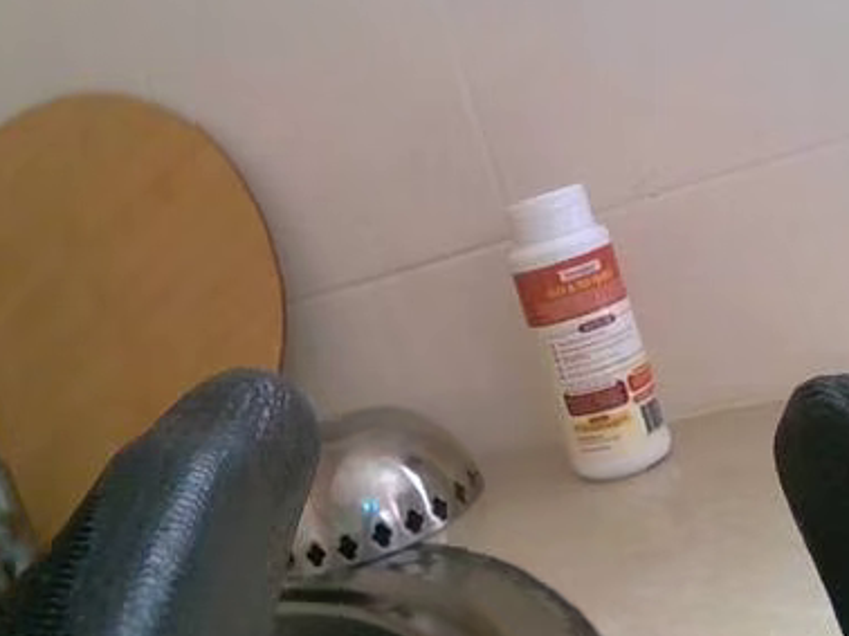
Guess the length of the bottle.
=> 135 mm
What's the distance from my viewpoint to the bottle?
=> 415 mm
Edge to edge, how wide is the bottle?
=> 43 mm
